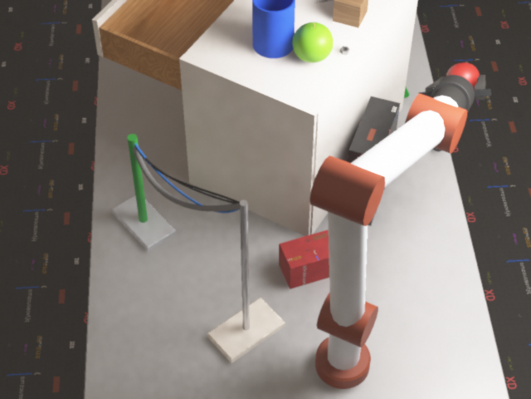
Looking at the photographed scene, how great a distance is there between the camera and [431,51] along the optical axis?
3522 mm

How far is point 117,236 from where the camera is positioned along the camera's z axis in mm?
2178

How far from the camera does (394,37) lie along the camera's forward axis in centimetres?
213.7

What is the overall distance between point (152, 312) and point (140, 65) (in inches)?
19.07

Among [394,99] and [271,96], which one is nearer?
[271,96]

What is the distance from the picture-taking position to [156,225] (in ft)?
7.144

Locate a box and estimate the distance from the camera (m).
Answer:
(304,259), 2.056 m

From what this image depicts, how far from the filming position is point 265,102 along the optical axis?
1953 millimetres

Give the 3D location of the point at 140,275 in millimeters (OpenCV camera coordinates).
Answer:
(-246, 150, 2117)

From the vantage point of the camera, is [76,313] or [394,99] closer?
[394,99]

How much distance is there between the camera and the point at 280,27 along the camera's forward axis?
1.944 metres

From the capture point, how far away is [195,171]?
222.9cm

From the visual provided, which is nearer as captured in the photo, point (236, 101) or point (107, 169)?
point (236, 101)

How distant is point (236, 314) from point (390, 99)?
0.596m

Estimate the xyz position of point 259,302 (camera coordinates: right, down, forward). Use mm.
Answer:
(-12, 196, 2059)

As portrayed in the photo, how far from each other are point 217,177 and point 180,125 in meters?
0.229

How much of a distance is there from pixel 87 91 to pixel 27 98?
18.7 centimetres

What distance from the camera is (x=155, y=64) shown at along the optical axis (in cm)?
209.1
